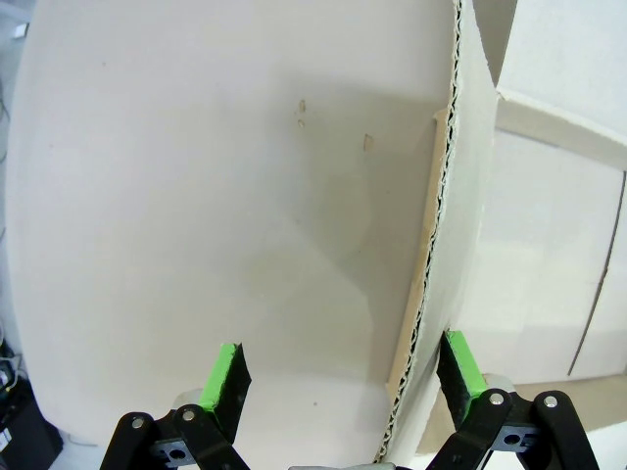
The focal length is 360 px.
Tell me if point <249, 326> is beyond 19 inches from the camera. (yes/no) no
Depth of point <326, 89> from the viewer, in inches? 10.3 inches
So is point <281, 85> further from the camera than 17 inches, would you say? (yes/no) no
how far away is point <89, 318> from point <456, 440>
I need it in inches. 14.1 inches
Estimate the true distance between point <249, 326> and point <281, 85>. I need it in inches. 8.1 inches
